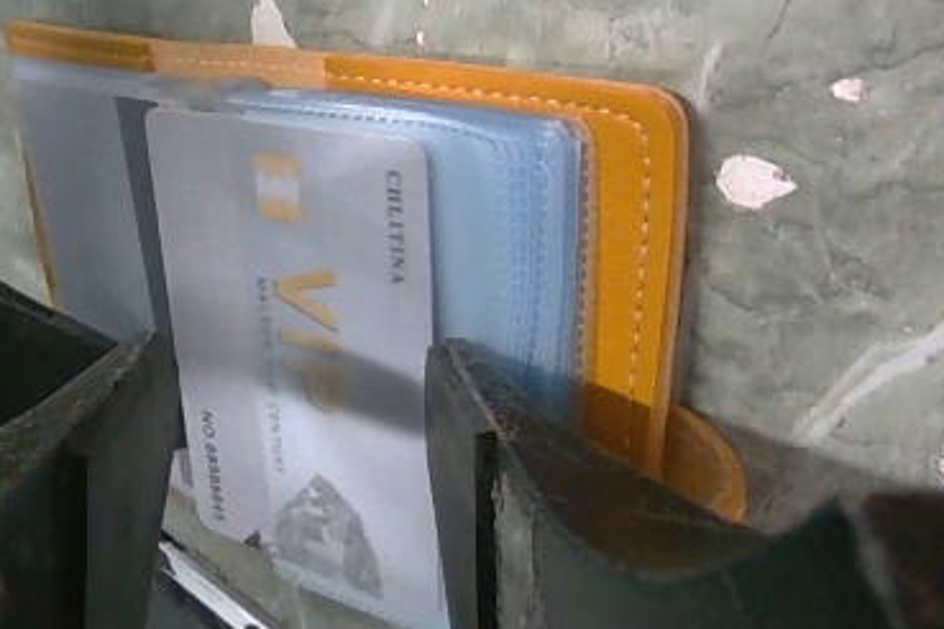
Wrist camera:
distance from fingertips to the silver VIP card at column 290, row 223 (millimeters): 22
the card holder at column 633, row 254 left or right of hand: right
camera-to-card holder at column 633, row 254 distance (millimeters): 125
